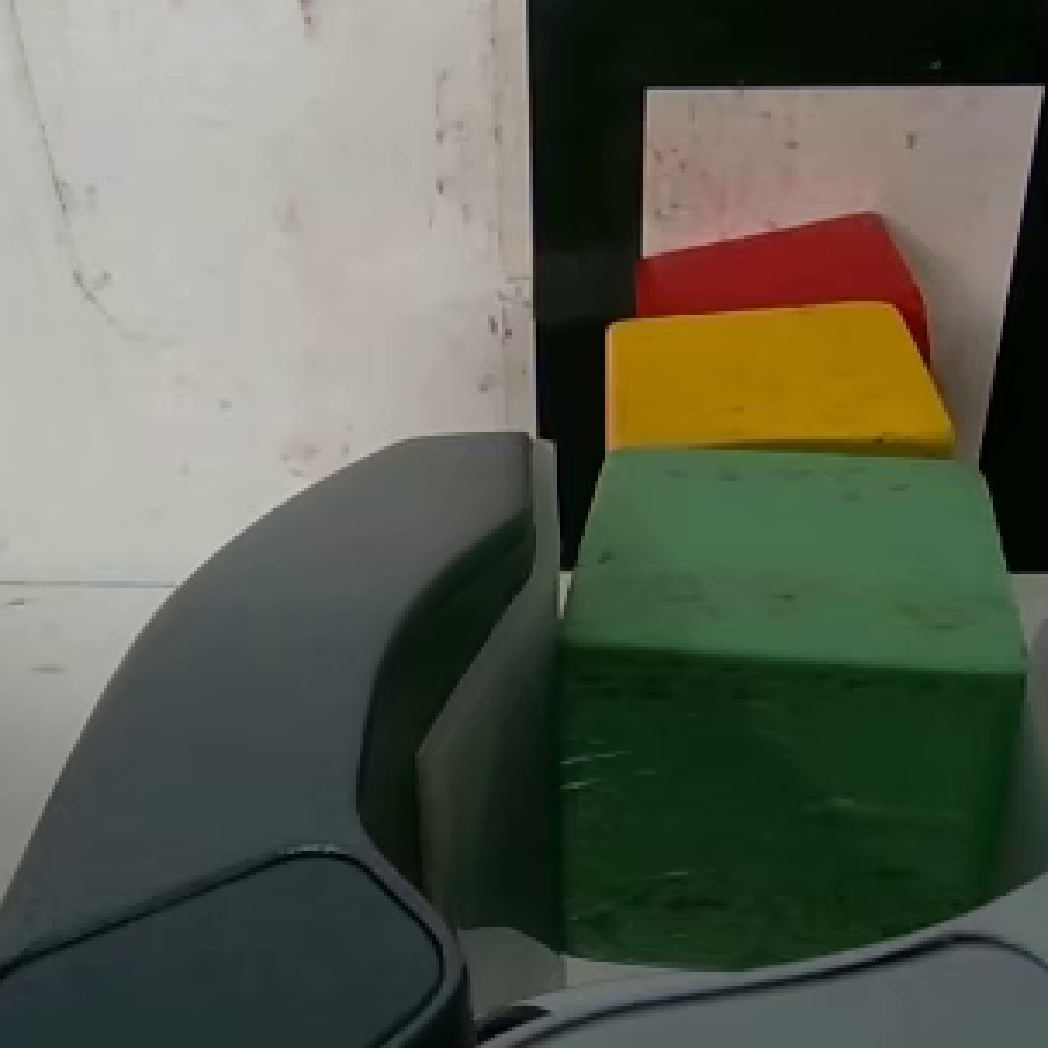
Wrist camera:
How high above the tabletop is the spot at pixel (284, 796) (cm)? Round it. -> Around 16 centimetres.
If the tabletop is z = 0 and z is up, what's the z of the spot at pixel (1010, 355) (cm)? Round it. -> Around 0 centimetres.
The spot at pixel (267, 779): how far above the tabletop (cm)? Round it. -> Around 16 centimetres.
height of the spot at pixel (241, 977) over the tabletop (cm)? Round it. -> Around 17 centimetres.
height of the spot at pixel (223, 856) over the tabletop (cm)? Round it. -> Around 17 centimetres.
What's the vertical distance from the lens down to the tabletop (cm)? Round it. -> Around 22 centimetres.
